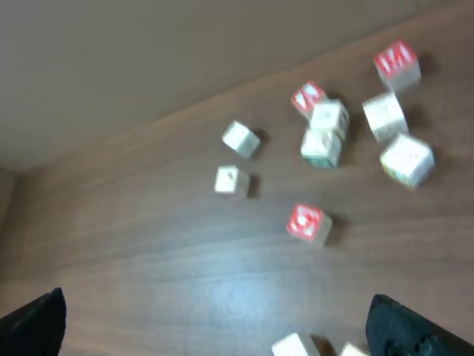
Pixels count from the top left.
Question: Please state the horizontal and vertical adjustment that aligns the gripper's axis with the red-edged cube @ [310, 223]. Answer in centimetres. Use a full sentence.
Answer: The sideways and vertical offset from the gripper's axis to the red-edged cube @ [310, 223] is 9.0 cm right and 9.8 cm down.

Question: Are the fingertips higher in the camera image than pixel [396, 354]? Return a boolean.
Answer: True.

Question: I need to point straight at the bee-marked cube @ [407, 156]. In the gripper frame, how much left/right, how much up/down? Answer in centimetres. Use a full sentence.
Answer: In gripper coordinates, pointing the fingers straight at the bee-marked cube @ [407, 156] calls for a shift of 16.9 cm right and 2.8 cm down.

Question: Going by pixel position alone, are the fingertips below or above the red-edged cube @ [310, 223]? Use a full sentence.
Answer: The fingertips appear below the red-edged cube @ [310, 223] in the picture.

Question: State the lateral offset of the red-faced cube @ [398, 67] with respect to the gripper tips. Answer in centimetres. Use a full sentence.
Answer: Centering the tool tip on the red-faced cube @ [398, 67] calls for a sideways translation of 17.8 cm right.

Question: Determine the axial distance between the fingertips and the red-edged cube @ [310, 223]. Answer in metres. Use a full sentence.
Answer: The gripper's remaining advance to be level with the red-edged cube @ [310, 223] is 0.212 m.

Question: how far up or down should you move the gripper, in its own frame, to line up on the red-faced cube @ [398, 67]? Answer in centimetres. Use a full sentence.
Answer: For the arm to point straight at the red-faced cube @ [398, 67], its up/down shift in the gripper's frame is 4.1 cm up.

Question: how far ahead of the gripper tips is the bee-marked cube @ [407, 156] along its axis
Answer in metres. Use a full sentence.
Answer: Measured along the approach axis, the fingertips are short of the bee-marked cube @ [407, 156] by 0.211 m.

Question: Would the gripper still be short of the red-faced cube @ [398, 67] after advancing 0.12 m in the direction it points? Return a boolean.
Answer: True

